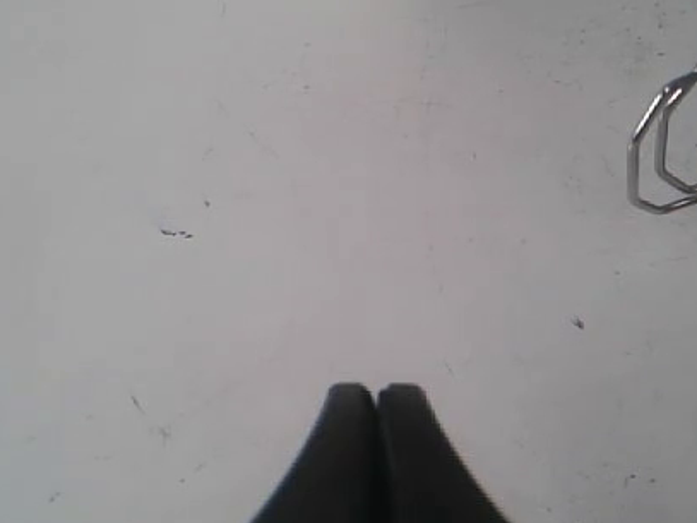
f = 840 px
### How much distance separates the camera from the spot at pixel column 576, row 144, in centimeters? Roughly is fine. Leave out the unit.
30

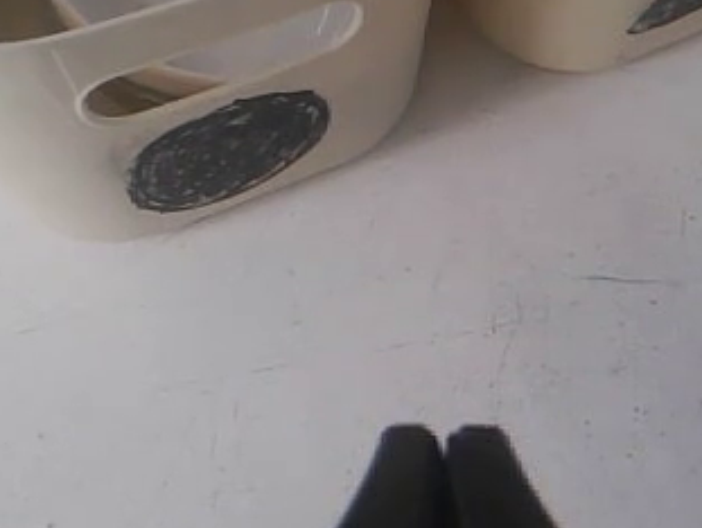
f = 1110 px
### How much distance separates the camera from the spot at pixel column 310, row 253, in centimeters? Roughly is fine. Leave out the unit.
41

